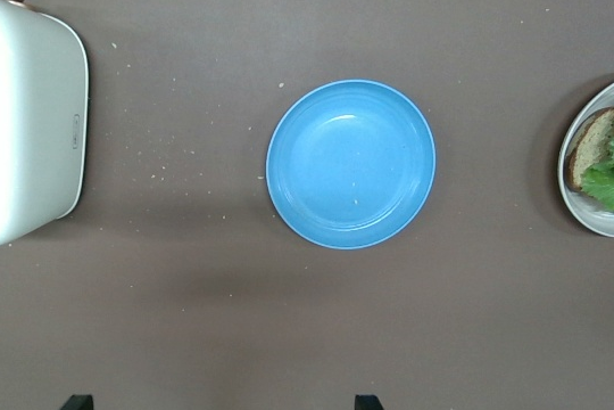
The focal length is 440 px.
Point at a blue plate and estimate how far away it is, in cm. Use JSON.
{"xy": [349, 169], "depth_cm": 53.4}
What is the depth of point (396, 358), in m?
0.616
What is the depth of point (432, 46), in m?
0.498
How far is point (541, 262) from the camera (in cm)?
57.2
